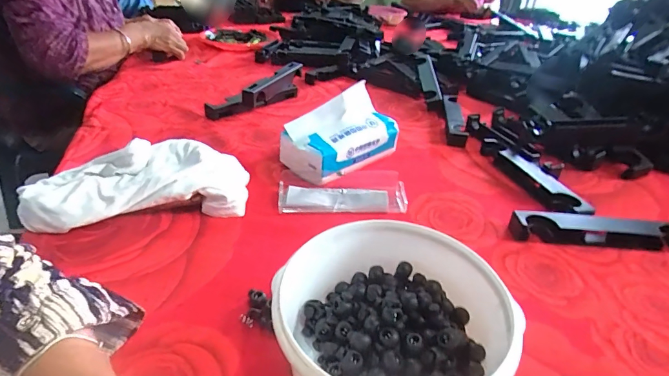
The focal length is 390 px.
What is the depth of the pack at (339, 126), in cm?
55.9
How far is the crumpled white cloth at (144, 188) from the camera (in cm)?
46.2
